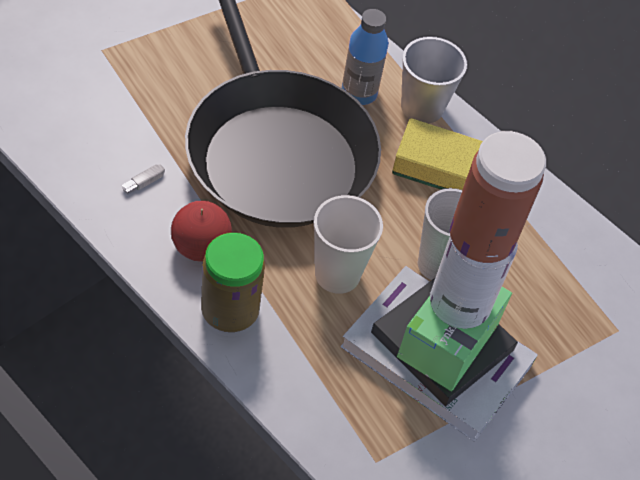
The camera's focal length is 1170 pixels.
**Based on this photo, what's the distance between the bottle located at <366, 57> and the plug located at <144, 179>, in m? Digits only.**
0.3

**Depth estimate for the jar located at <497, 196>, please. Report lengths in m. Digits only.**
1.0

**Which one is farther, camera-wise: pixel <533, 102> or the bottle located at <366, 57>?**
pixel <533, 102>

**Find the distance between pixel <525, 291> and the camera. Report lengths in m. Digits only.**
1.4

**How far off is the plug located at <144, 179> from whoever took this picture, in m? Digits only.**
1.4

**Out of pixel <8, 71> and pixel <451, 332>, which one is the farther away?**
pixel <8, 71>

**From where this photo was taken, how far away is pixel <21, 315>, in m? Digits only.**
2.3

**Compute the depth of pixel <467, 97> in camera coordinates. Report lengths in m. Digits only.**
2.8

